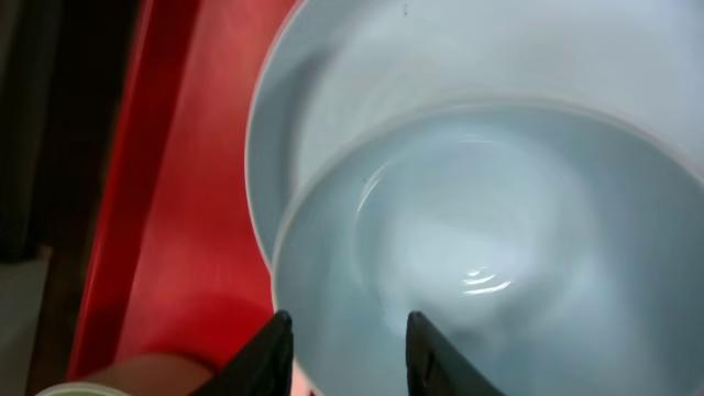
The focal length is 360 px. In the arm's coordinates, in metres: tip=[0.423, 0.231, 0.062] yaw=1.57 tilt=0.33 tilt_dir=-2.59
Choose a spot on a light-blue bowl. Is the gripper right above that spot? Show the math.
Light-blue bowl: at (504, 219)
Where the gripper would land: (372, 261)
Offset right in the picture ≈ 0.051 m
Offset up in the picture ≈ 0.021 m
Picture right, in the arm's axes = (cos(yaw), sin(yaw)) = (cos(1.57), sin(1.57)) = (0.001, 1.000)
Picture up, in the arm's axes = (-sin(yaw), cos(yaw)) = (-1.000, 0.001)
Move = offset right × picture right + offset up × picture up = 0.051 × (0.001, 1.000) + 0.021 × (-1.000, 0.001) = (-0.021, 0.051) m
Target = tip + move = (0.423, 0.231) + (-0.021, 0.051) = (0.402, 0.282) m
Length of the move = √((-0.021)² + 0.051²) = 0.055 m
Lined up (within 0.02 m)? 0.055 ≥ 0.02, so no
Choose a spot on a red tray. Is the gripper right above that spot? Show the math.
Red tray: at (177, 295)
Where the gripper would land: (372, 261)
Offset right in the picture ≈ -0.104 m
Offset up in the picture ≈ -0.030 m
Picture right, in the arm's axes = (cos(yaw), sin(yaw)) = (cos(1.57), sin(1.57)) = (0.001, 1.000)
Picture up, in the arm's axes = (-sin(yaw), cos(yaw)) = (-1.000, 0.001)
Move = offset right × picture right + offset up × picture up = -0.104 × (0.001, 1.000) + (-0.030) × (-1.000, 0.001) = (0.030, -0.104) m
Target = tip + move = (0.423, 0.231) + (0.030, -0.104) = (0.453, 0.127) m
Length of the move = √(0.030² + (-0.104)²) = 0.108 m
Lined up (within 0.02 m)? 0.108 ≥ 0.02, so no
